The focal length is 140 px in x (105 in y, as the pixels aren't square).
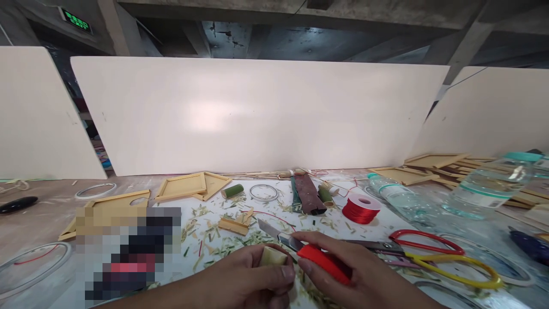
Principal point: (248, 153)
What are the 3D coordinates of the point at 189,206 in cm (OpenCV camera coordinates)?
(-15.3, 18.3, 35.4)

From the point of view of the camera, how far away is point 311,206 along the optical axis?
0.327 m

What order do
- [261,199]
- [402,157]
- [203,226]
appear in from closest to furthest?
[203,226]
[261,199]
[402,157]

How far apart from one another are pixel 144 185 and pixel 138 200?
0.333ft

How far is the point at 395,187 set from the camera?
365mm

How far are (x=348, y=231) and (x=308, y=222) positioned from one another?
7.9 centimetres

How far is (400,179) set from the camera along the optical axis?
19.30 inches

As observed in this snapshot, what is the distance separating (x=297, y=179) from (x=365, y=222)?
0.219 m

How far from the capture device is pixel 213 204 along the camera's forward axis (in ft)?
1.195

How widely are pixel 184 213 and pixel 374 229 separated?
0.430 m

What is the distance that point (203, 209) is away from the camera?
1.123 ft

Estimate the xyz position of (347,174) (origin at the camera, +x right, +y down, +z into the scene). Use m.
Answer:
(0.409, 0.115, 0.559)

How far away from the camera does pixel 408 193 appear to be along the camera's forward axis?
13.52 inches

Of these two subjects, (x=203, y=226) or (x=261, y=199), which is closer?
(x=203, y=226)

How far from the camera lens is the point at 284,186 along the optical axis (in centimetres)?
44.4

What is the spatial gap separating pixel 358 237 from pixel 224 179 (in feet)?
1.249

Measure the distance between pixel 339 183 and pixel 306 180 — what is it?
118mm

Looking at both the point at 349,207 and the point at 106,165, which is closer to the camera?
the point at 349,207

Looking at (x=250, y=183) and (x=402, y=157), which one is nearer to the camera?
(x=250, y=183)

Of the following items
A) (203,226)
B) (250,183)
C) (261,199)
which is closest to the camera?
(203,226)

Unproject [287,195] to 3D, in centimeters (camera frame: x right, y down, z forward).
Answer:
(11.6, 16.5, 39.8)

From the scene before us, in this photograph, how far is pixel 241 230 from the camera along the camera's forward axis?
0.283 m

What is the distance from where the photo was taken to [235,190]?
0.400 meters
